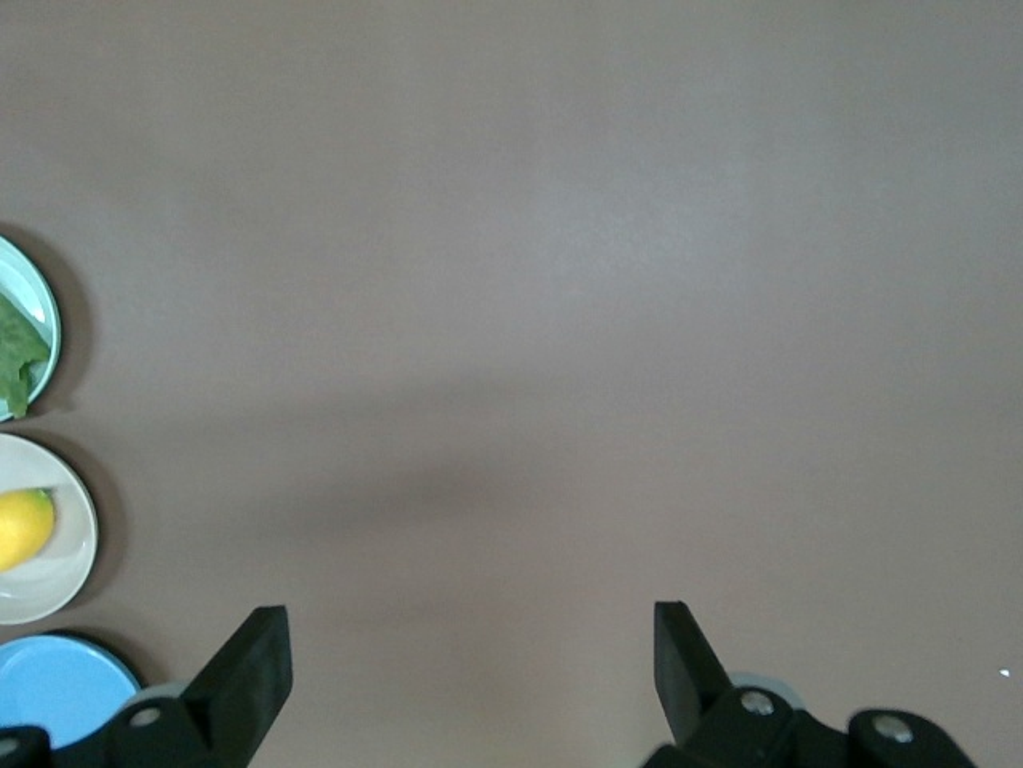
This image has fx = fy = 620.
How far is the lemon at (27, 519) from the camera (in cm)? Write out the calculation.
Actual size ≈ 6.6 cm
Endpoints: (27, 490), (27, 559)
Size in pixels = 559 - 490 = 69 px
Depth = focal length · actual size / size in pixels = 620 · 6.6 / 69 = 59.3 cm
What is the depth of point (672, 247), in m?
0.579
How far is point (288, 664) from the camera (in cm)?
15.0
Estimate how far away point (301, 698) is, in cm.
65.4
